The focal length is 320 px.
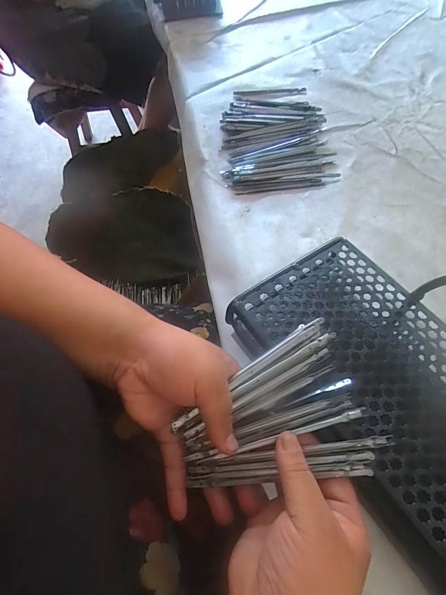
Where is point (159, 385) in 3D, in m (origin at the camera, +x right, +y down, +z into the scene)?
(-0.045, 0.063, 0.230)

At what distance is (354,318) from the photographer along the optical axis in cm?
28.9

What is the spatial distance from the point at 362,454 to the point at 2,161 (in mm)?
1522

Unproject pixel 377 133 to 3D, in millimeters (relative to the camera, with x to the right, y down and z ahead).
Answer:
(256, -272, 537)

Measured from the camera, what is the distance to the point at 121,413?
259 mm

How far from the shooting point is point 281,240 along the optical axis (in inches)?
17.15

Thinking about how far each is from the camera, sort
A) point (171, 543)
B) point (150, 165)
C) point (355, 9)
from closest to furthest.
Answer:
point (171, 543), point (355, 9), point (150, 165)

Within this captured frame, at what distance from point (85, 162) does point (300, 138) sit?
721mm

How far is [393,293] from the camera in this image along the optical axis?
30.4 centimetres

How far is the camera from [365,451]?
22.7 centimetres

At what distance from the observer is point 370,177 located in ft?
1.59

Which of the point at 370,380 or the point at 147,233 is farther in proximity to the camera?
the point at 147,233

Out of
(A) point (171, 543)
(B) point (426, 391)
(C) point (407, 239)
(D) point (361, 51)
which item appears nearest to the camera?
(A) point (171, 543)

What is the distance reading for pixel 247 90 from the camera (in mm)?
585

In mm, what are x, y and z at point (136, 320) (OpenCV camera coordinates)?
(-67, 18, 250)

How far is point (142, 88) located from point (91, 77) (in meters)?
0.14

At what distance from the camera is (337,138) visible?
0.53 metres

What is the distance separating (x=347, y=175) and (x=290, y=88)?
234 mm

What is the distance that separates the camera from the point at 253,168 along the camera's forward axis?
1.609 ft

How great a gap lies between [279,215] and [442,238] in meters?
0.21

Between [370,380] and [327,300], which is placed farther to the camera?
[327,300]

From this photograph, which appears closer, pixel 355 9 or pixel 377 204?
pixel 377 204

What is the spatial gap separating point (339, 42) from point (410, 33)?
0.15m
